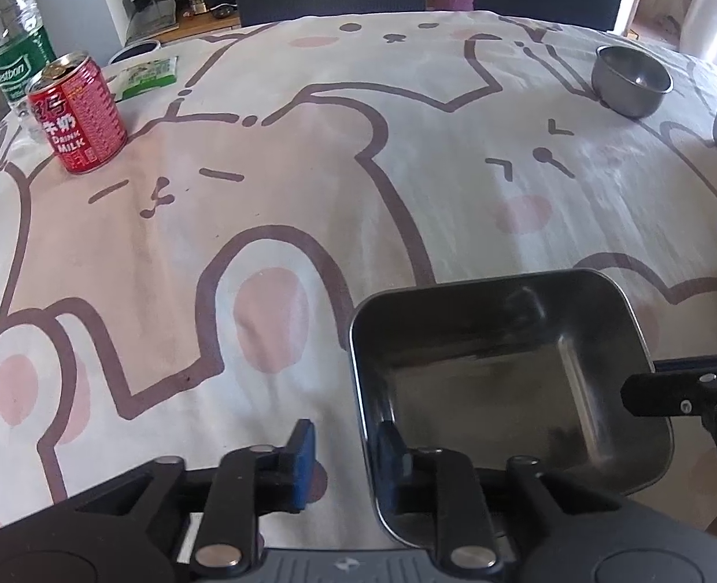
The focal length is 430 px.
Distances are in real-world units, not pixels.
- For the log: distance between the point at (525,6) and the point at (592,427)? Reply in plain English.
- Just about 101.1 cm.
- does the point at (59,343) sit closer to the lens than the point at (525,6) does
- Yes
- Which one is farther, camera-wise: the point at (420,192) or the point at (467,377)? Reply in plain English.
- The point at (420,192) is further.
